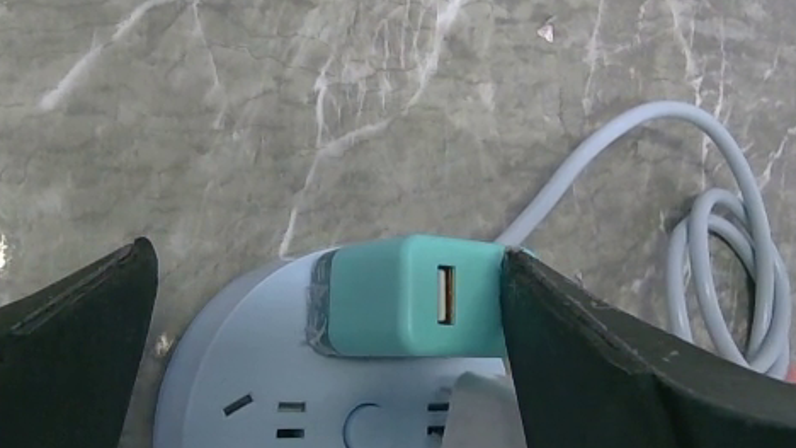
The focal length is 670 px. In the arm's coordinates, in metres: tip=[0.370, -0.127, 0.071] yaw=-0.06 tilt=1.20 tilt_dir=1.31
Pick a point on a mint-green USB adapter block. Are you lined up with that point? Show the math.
Mint-green USB adapter block: pixel (417, 295)
Going straight down, the gripper lands at: (290, 271)
Error right in the picture ≈ 0.014 m
Error up in the picture ≈ -0.008 m
Picture right, in the arm's axes = (cos(yaw), sin(yaw)) = (cos(-0.06), sin(-0.06)) = (0.998, -0.060)
Picture up, in the arm's axes = (-sin(yaw), cos(yaw)) = (0.060, 0.998)
Move = error right · picture right + error up · picture up = 0.014 · (0.998, -0.060) + (-0.008) · (0.060, 0.998) = (0.013, -0.009) m
Target = tip + move = (0.370, -0.127) + (0.013, -0.009) = (0.383, -0.136) m
Distance to move = √(0.013² + (-0.009)²) = 0.016 m
Lined up (within 0.02 m)? 0.016 < 0.02, so yes
